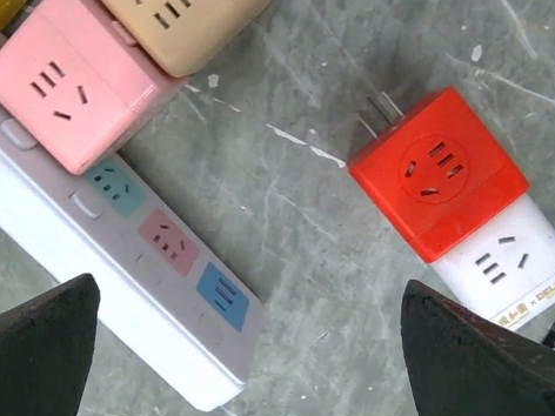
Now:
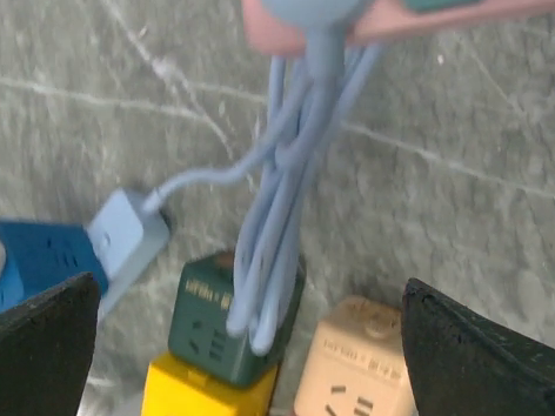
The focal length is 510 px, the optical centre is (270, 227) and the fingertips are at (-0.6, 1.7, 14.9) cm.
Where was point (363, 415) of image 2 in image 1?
[174, 12]
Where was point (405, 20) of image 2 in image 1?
out of view
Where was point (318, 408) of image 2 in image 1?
out of view
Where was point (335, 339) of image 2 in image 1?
out of view
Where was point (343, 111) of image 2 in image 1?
out of view
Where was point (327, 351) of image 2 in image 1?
out of view
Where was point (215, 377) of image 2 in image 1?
out of view
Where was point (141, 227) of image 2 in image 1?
out of view
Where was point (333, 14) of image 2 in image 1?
out of view
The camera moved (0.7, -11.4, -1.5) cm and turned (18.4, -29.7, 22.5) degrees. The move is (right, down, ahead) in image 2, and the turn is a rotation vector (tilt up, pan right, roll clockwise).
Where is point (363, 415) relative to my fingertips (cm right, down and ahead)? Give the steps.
Same point in image 1: (174, 12)
Lens distortion: small
Corrected for the turn = (174, 12) rotated by (-18.4, 29.7, -22.5) degrees = (398, 184)
Disparity in y = 184 - 415 = -231 px
Pixels from centre = 184 - 227 = -43 px
Depth = (focal length * move down - pixels from centre * move ahead) / disparity = (510 * (-11.4) - (-43) * (-1.5)) / (-231) = (-5814 - 64.5) / (-231) = -5878.5 / (-231) = 25.4 cm
Right of the camera = (x - centre x) * depth / focal length = (363 - 270) * 25.4 / 510 = 4.6 cm
Down from the camera = (y - centre y) * depth / focal length = (415 - 227) * 25.4 / 510 = 9.4 cm
From the fingertips = (right, down, depth) - fingertips = (4.6, 9.4, 25.4) - (-0.6, 1.7, 14.9) = (5.2, 7.7, 10.5) cm
If I closed now, would that point be between the fingertips? no
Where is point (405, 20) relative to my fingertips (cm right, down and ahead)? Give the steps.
Same point in image 1: out of view, so can't triangulate
Estimated depth ~ 14.3 cm
Right of the camera = (x - centre x) * depth / focal length = (405 - 270) * 14.3 / 510 = 3.8 cm
Down from the camera = (y - centre y) * depth / focal length = (20 - 227) * 14.3 / 510 = -5.8 cm
From the fingertips = (right, down, depth) - fingertips = (3.8, -5.8, 14.3) - (-0.6, 1.7, 14.9) = (4.4, -7.5, -0.6) cm
If I closed now, would that point be between the fingertips? no
